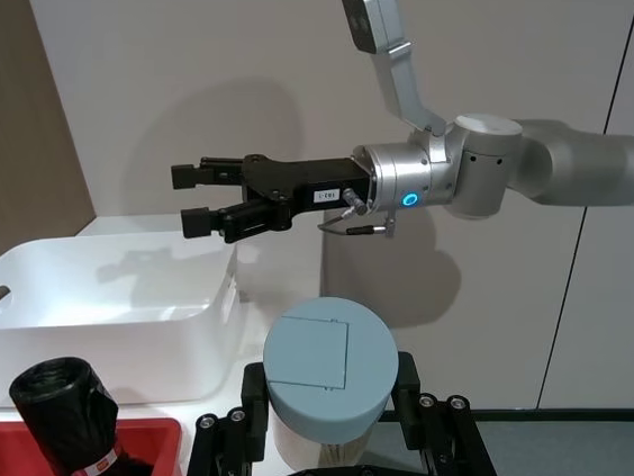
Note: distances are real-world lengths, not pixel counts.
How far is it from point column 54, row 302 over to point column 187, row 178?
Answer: 37.8 centimeters
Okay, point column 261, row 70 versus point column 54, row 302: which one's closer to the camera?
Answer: point column 54, row 302
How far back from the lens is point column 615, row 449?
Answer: 115.8 centimeters
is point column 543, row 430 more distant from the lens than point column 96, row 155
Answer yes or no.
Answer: yes
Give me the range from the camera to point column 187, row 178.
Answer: 35.7 centimeters
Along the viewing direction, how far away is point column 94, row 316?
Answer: 60.2 centimeters
